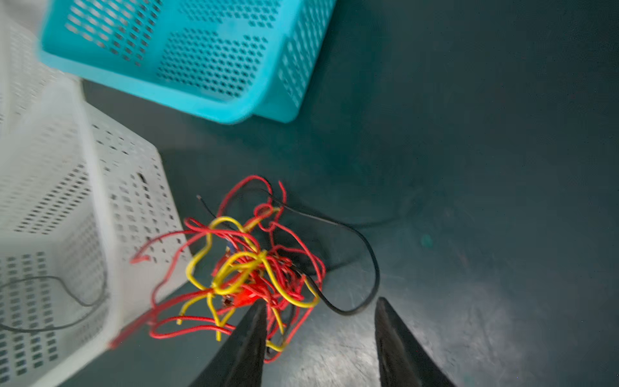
How big is the gap between the gripper tips and the white basket at (97, 218) (centimetres)? Just the number. 20.8
left or right to line up w/ the blue basket at (220, 59)? left
How far in front of the end effector tip, along its axis, is the blue basket at (220, 59) (centimetres)? Just the number. 28.3
State the up/down offset of the blue basket at (220, 59) from the gripper's pointing line in the gripper's own frame. (in centimetres) Just the number. Positive means up. 10.3
